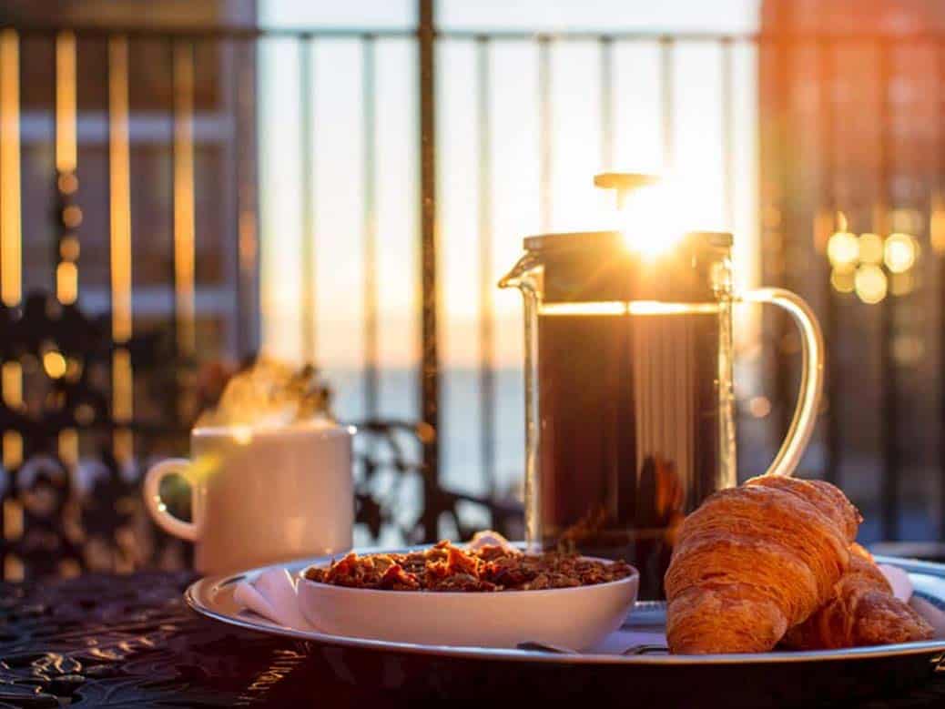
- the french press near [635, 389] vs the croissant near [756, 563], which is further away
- The french press
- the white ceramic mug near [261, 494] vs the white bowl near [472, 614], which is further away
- The white ceramic mug
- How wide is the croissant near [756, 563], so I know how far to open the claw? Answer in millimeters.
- About 69 mm
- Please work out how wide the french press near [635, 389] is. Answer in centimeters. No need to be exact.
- About 16 cm
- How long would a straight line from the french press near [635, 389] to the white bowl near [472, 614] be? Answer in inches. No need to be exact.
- About 9 in
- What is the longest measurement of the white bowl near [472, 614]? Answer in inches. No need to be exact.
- About 6 in
